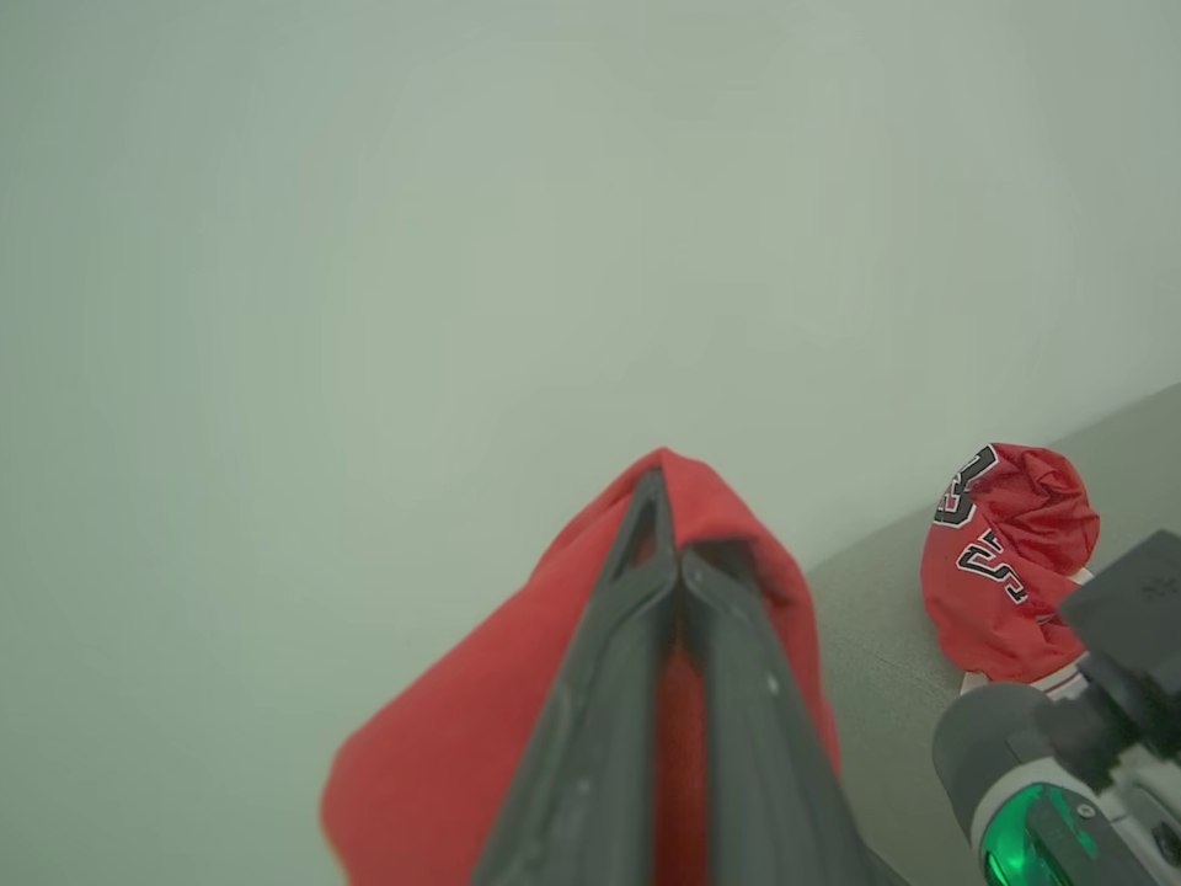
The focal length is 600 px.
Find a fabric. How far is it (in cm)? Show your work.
Position in the image: (1015, 524)
Edge pixels: (924, 551), (1076, 572)
Size in the image = √((1076 − 924)² + (572 − 551)²) = 153 px
True size ≈ 13.2 cm
Depth = focal length × true size ÷ size in the image = 600 × 13.2 ÷ 153 = 51.8 cm
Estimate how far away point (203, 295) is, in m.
0.46
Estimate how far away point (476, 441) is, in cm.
58.8
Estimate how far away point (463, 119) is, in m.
0.52
